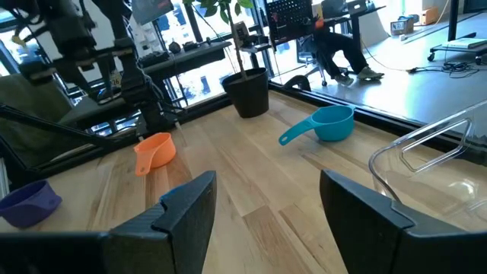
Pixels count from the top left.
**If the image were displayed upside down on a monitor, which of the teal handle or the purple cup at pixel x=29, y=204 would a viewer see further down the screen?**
the teal handle

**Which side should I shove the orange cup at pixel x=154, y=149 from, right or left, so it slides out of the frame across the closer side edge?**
right

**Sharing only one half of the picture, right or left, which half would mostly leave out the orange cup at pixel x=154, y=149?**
right

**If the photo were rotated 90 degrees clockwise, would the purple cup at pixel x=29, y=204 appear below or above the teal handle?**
above

